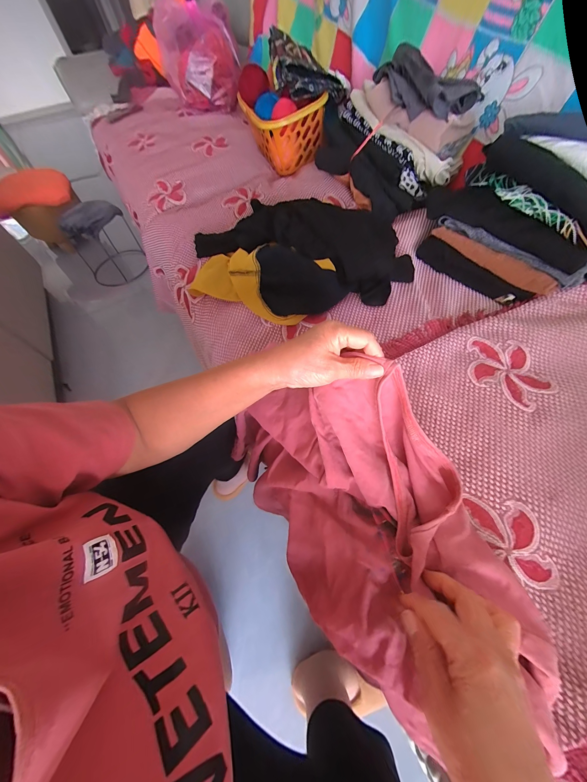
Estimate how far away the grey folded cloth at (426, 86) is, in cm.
55.1
